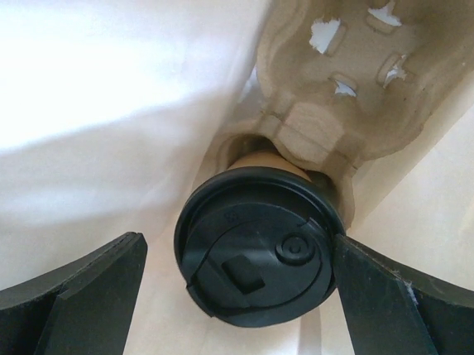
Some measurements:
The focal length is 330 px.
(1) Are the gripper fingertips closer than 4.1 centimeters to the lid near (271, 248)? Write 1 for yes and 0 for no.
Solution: 1
